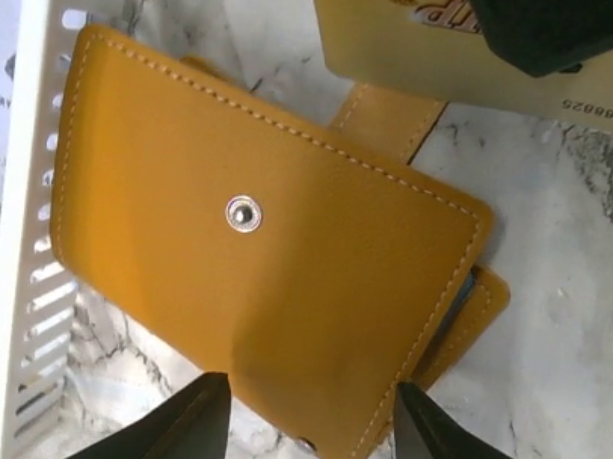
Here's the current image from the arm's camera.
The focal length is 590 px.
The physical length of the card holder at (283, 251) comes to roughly 0.103 meters.
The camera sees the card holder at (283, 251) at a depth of 0.140 meters.
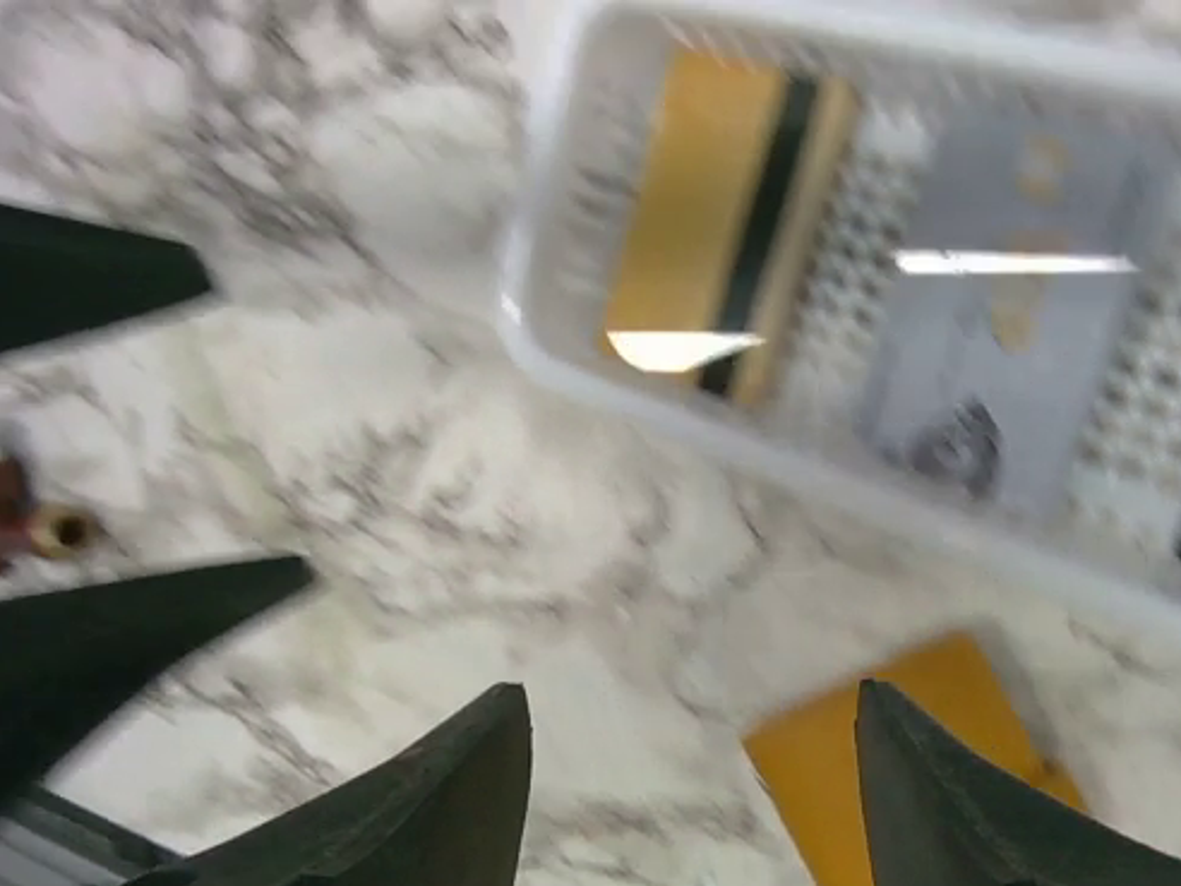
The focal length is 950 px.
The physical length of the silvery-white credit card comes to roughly 0.086 meters.
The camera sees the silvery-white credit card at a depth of 0.216 meters.
